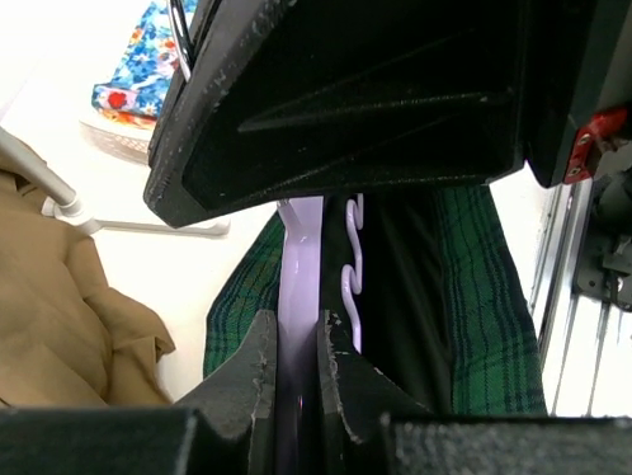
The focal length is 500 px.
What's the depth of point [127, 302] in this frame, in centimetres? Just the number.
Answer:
50.0
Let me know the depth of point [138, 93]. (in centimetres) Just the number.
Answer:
57.4
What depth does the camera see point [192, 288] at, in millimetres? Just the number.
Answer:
522
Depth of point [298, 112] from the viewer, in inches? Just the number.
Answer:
3.5
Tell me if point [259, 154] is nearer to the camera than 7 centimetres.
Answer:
No.
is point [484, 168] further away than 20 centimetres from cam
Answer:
No.
